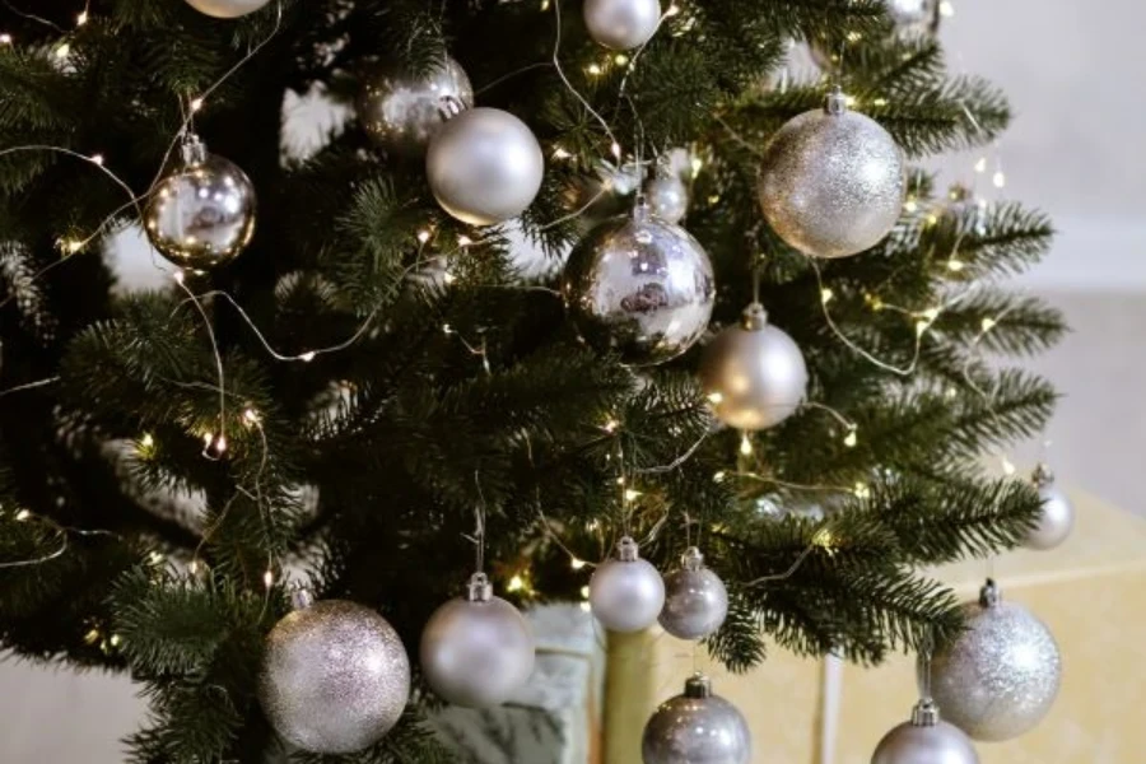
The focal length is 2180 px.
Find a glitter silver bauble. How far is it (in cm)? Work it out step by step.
Position in the image: (832, 181)
Edge pixels: (825, 256), (838, 92)
Apparent span = √((838 - 825)² + (256 - 92)²) = 165 px
Real span ≈ 9.0 cm
Depth = focal length · real span / apparent span = 2180 · 9.0 / 165 = 118.9 cm
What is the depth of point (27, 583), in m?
1.164
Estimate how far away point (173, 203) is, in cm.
113.0
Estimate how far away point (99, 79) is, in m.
1.158
